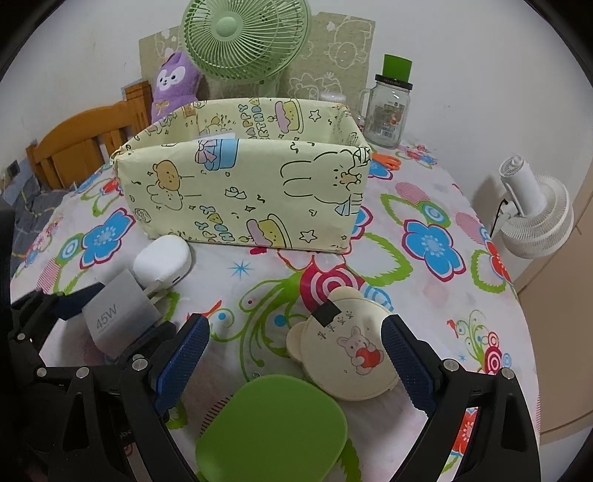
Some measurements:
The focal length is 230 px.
I'm wondering how far the spot at pixel (284, 266) is from the spot at pixel (328, 82).
a) 26.2 inches
b) 18.6 inches
b

Need to know how much deeper the spot at pixel (284, 266) is than the bear-shaped case near (352, 356).
a) 3.7 inches
b) 2.2 inches
c) 1.3 inches
d) 0.7 inches
b

Distance of the spot at pixel (328, 82) from the lens?
a) 8.1 inches
b) 16.3 inches
c) 32.6 inches
d) 4.0 inches
b

